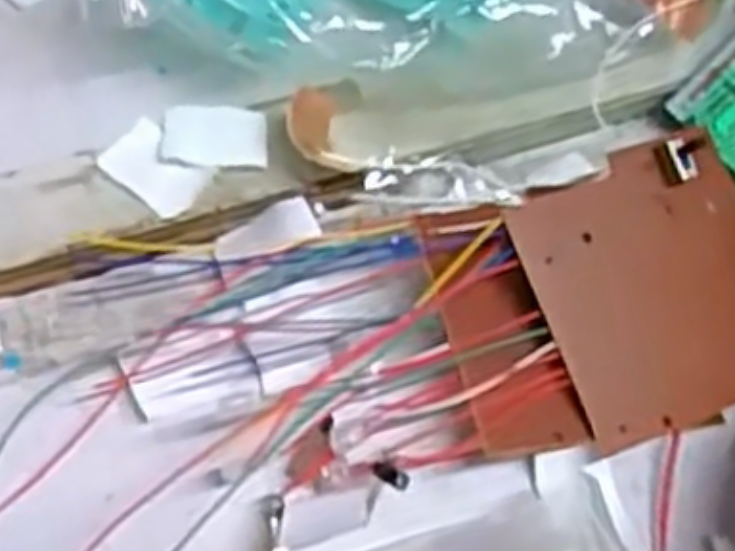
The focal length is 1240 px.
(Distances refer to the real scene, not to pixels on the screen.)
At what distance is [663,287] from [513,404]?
5.7 cm

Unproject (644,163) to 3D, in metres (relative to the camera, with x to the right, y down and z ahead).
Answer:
(0.075, -0.031, 0.348)

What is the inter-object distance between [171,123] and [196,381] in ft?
0.242

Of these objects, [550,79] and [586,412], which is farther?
[550,79]

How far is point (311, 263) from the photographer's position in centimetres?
33.6

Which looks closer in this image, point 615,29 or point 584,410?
point 584,410

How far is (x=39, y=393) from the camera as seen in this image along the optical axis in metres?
0.319

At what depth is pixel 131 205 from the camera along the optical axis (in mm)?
330

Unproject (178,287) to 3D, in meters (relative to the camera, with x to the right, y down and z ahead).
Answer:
(-0.051, 0.003, 0.333)

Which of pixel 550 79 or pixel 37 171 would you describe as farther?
pixel 550 79

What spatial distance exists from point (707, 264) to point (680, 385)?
0.036 meters

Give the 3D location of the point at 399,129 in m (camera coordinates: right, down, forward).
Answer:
(0.009, -0.042, 0.354)

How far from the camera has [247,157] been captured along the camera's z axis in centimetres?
34.0

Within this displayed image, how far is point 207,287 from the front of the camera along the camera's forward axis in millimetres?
333

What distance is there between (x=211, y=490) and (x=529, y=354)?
8.7 centimetres

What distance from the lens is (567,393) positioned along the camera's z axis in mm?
322

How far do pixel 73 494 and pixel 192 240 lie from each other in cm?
7.4

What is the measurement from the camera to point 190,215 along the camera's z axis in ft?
1.090

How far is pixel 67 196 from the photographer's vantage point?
330 mm

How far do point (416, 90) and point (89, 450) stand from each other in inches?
5.46

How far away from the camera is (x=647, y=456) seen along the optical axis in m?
0.334
